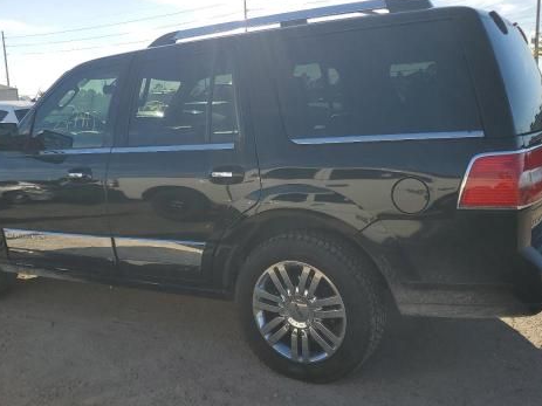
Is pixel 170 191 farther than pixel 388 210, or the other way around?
pixel 170 191

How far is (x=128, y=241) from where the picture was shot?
3782mm

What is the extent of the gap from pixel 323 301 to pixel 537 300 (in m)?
1.05

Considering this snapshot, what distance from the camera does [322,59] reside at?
3183mm

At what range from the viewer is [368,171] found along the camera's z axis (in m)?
2.95

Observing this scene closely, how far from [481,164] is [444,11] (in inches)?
30.7

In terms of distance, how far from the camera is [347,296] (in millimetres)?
3068

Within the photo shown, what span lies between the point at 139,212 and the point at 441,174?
1.89 m

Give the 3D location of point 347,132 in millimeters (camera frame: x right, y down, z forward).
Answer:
(395, -364, 3062)

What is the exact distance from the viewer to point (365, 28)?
3.06 m

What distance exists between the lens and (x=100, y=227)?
153 inches

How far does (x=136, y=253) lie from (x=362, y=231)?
5.15 ft

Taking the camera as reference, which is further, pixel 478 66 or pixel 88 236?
pixel 88 236

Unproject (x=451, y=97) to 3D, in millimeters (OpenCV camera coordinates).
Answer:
(852, -497, 2810)

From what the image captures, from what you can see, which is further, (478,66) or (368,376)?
(368,376)

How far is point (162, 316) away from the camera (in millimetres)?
4389

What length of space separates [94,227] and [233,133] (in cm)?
126

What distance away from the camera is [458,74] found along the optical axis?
110 inches

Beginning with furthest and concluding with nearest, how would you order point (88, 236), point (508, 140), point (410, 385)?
1. point (88, 236)
2. point (410, 385)
3. point (508, 140)

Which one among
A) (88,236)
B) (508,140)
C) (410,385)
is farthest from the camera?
(88,236)

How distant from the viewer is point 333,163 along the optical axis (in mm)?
3045

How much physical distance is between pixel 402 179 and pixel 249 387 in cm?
144

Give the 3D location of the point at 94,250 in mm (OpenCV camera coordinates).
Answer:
(-1224, 332, 3976)
